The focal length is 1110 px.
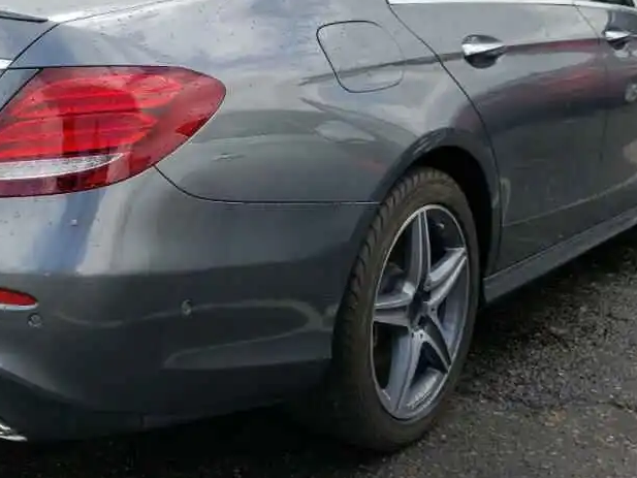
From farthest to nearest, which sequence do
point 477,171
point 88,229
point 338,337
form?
point 477,171 → point 338,337 → point 88,229

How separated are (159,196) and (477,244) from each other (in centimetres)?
125

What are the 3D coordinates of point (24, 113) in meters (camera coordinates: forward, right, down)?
(2.02, -0.55, -0.23)

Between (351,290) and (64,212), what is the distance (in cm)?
74

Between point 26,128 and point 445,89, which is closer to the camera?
point 26,128

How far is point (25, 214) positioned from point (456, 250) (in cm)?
131

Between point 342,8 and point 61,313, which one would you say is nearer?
point 61,313

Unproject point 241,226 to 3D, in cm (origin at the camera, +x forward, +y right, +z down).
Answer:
(218, -15, -2)

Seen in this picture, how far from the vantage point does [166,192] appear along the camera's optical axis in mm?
2057

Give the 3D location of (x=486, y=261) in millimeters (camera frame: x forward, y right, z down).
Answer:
(3156, 464, 60)

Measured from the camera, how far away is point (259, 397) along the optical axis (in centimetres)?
237

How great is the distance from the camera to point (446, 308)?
3.00 metres

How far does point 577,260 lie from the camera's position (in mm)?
4634

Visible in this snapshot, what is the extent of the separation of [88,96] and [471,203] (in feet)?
4.40

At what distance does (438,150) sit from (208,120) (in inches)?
31.6

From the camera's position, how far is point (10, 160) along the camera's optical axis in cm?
202

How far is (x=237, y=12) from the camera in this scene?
2.32 m

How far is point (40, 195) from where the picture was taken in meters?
2.01

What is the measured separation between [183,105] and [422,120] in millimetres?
746

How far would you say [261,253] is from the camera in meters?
2.23

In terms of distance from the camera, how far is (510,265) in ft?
10.8

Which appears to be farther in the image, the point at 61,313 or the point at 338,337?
the point at 338,337

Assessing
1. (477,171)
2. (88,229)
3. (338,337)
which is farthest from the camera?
(477,171)
